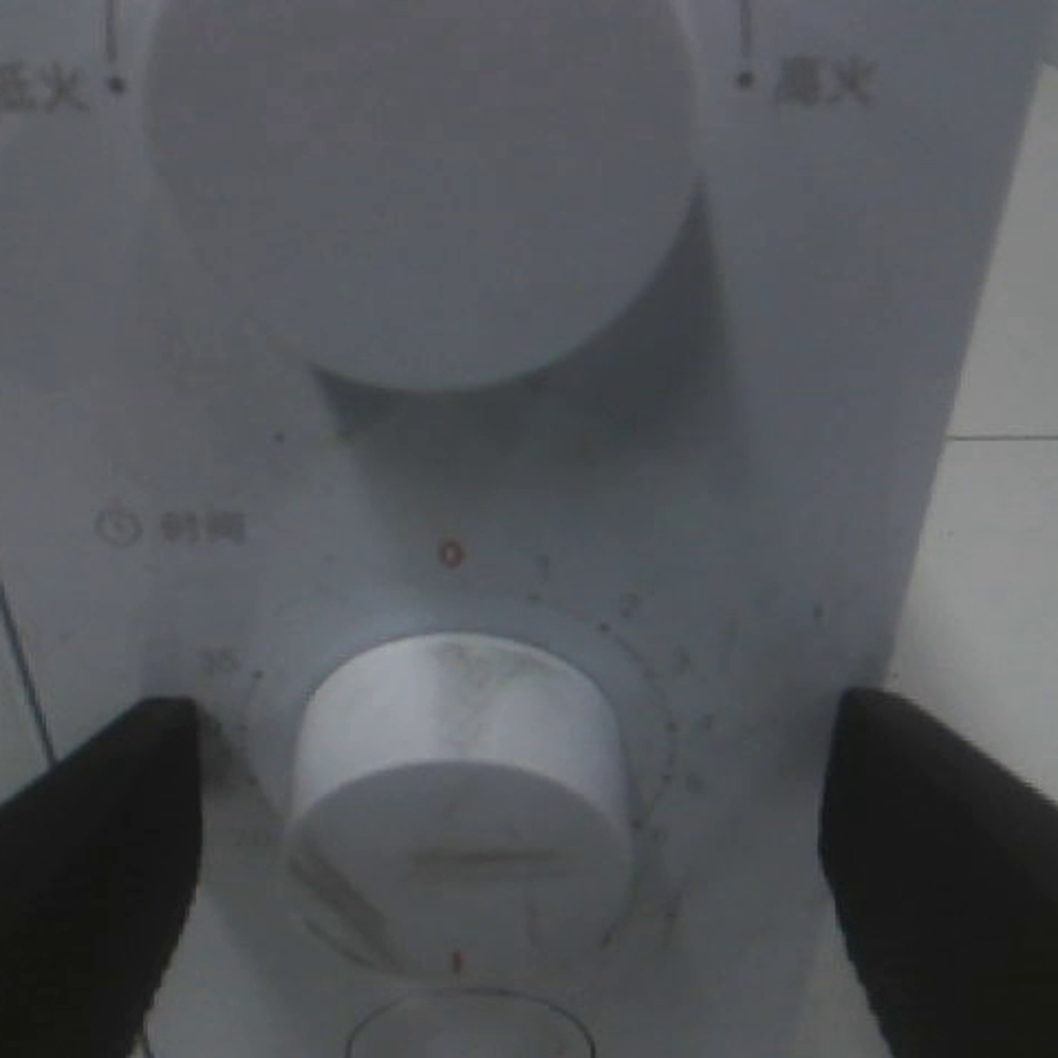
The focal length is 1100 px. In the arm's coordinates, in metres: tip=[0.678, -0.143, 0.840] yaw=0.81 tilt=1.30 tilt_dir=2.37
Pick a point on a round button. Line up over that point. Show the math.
Round button: pixel (459, 1026)
Spot straight below the gripper: (515, 772)
Offset right in the image ~ -0.006 m
Offset up in the image ~ 0.001 m
Image right, in the arm's axes = (cos(yaw), sin(yaw)) = (cos(0.81), sin(0.81)) = (0.689, 0.724)
Image up, in the arm's axes = (-sin(yaw), cos(yaw)) = (-0.724, 0.689)
Move = offset right * image right + offset up * image up = -0.006 * (0.689, 0.724) + 0.001 * (-0.724, 0.689) = (-0.005, -0.004) m
New position = tip + move = (0.678, -0.143) + (-0.005, -0.004) = (0.673, -0.147) m
Length of the move = sqrt((-0.005)**2 + (-0.004)**2) = 0.006 m
Lined up already (within 0.02 m)? 0.006 < 0.02, so yes
